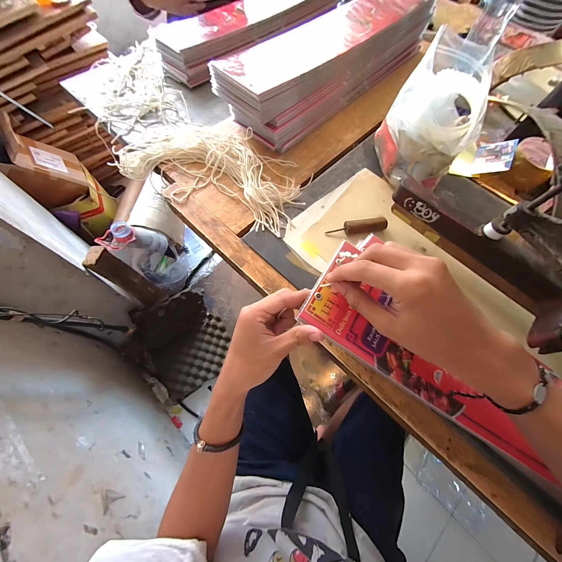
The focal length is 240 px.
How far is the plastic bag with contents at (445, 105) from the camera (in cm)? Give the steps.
Edge pixels: (501, 0), (394, 186)
Real size ≈ 33.3 cm
Size in the image = √((501 - 394)² + (186 - 0)²) = 215 px
Depth = focal length · real size / size in the image = 240 · 33.3 / 215 = 37.2 cm
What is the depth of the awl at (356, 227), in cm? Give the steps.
Edge pixels: (325, 231), (388, 223)
Real size ≈ 9.8 cm
Size in the image = √((388 - 325)² + (231 - 223)²) = 64 px
Depth = focal length · real size / size in the image = 240 · 9.8 / 64 = 36.8 cm
